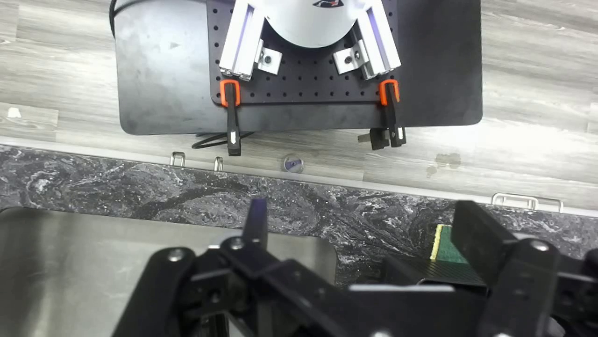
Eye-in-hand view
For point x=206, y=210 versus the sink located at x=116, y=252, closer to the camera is point x=206, y=210.
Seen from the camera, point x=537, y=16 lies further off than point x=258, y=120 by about 1.053 m.
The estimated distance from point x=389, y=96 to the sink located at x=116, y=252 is 0.562 m.
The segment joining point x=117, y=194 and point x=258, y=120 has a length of 0.246 m.
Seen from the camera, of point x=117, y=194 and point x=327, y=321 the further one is point x=117, y=194.
